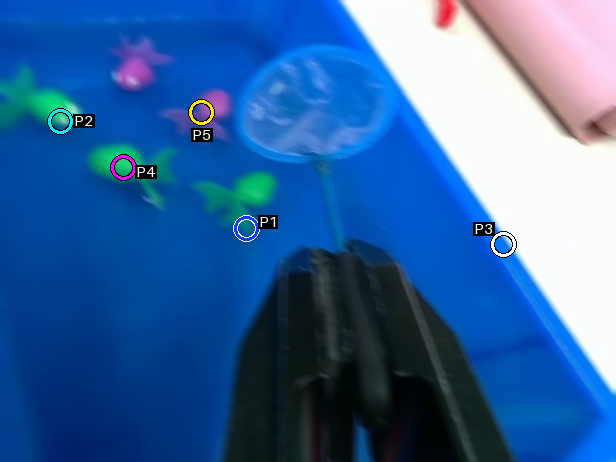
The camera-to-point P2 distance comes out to 17.9 cm.
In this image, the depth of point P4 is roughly 17.6 cm.
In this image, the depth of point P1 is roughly 18.7 cm.
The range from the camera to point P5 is 21.0 cm.
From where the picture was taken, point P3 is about 15.3 cm away.
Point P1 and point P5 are 7.3 cm apart.
